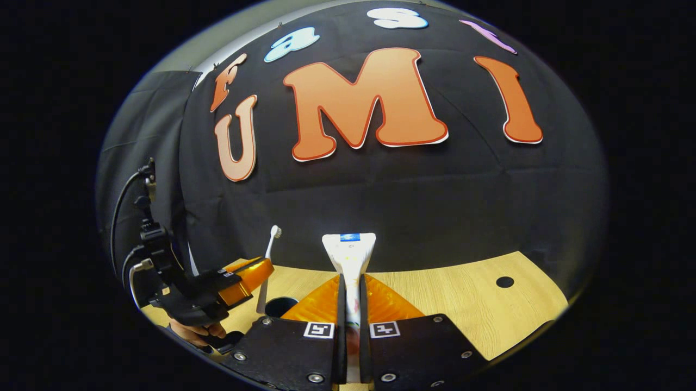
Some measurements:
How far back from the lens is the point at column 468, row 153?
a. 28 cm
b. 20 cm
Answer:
a
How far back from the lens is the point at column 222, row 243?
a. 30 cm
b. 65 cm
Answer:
b
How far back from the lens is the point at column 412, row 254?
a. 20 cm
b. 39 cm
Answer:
b
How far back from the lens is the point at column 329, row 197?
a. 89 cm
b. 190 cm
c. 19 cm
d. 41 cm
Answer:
d
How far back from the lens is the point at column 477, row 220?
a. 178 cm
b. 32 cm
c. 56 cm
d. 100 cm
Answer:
b
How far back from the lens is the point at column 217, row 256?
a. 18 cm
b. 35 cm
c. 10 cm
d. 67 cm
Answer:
d
